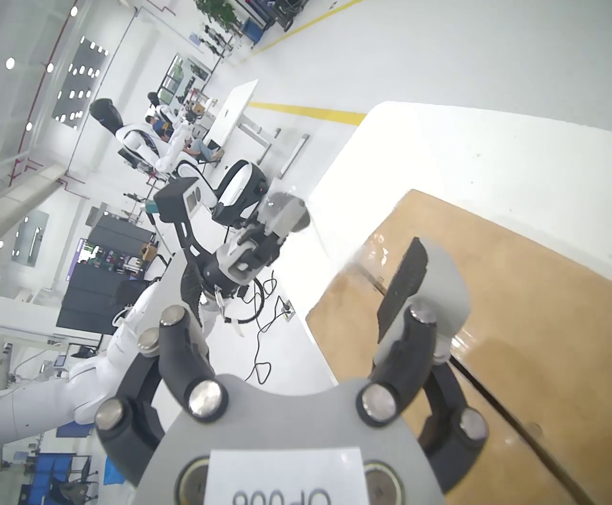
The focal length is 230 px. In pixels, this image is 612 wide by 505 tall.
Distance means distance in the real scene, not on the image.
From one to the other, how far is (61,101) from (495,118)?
27.300 feet

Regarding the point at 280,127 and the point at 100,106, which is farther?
the point at 280,127

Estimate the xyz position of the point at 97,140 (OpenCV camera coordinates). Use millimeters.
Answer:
(-5264, -2649, 5694)

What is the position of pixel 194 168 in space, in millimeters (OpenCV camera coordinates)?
(-935, -656, 2029)

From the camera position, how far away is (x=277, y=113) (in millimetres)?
2849

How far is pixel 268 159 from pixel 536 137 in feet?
8.004

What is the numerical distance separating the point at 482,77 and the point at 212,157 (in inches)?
146.49

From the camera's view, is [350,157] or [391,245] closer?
[391,245]

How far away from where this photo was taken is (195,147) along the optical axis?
3785mm

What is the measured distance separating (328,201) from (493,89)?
1110 millimetres

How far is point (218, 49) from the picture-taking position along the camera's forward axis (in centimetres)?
538.9

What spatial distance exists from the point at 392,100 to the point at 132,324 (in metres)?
1.796

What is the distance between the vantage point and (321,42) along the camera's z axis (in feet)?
8.857

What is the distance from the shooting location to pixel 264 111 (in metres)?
3.197

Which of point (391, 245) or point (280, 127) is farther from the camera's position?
point (280, 127)

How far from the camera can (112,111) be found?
1.661 metres

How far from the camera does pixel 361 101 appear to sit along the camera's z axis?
172.0cm

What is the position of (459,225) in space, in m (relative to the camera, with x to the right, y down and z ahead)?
(0.164, -0.016, 0.227)

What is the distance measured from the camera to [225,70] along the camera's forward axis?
561.5 cm

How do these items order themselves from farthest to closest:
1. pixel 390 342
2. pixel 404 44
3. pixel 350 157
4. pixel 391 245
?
pixel 404 44
pixel 350 157
pixel 391 245
pixel 390 342

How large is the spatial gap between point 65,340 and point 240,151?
5670 millimetres

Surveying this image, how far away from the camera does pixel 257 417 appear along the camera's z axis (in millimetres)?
53

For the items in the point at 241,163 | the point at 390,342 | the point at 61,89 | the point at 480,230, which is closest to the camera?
the point at 390,342
